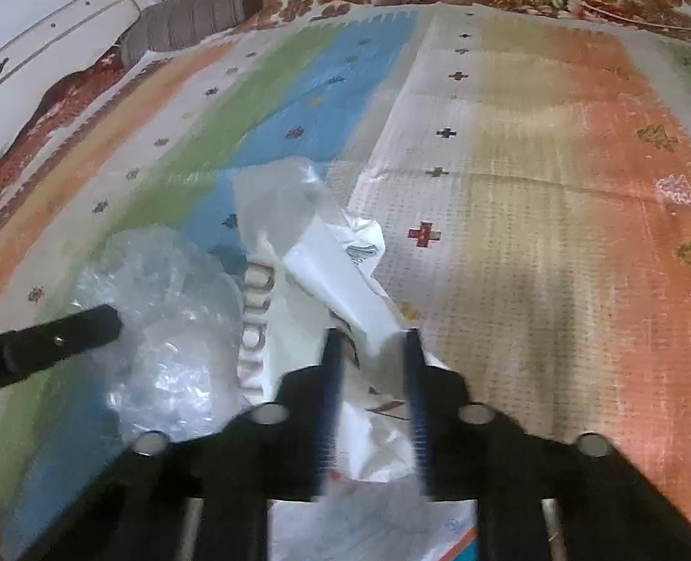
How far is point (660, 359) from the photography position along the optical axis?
0.505 ft

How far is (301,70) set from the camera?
17.93 inches

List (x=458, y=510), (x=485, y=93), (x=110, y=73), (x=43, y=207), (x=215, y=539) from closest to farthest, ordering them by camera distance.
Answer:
(x=215, y=539), (x=458, y=510), (x=485, y=93), (x=43, y=207), (x=110, y=73)

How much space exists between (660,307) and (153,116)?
0.614 m

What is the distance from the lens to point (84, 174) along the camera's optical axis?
432mm

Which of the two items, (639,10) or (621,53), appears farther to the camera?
(639,10)

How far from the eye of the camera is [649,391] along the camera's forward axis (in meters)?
0.147

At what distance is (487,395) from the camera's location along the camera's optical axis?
172 millimetres

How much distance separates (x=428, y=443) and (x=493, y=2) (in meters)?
0.699

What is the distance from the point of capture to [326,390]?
0.089 m

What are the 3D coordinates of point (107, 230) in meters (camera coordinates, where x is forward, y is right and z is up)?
(0.330, -0.232, 0.043)

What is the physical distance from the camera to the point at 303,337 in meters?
0.149

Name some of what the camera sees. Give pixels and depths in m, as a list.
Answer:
- striped mat [567, 226]: 0.219 m
- grey striped bolster [197, 12]: 0.741 m

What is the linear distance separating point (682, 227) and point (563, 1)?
552mm

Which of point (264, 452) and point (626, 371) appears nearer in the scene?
point (264, 452)

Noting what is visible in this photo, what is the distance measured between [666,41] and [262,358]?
70.0 centimetres

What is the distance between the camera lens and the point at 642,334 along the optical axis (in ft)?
0.542

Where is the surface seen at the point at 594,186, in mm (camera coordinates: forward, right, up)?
(232, 176, 64)
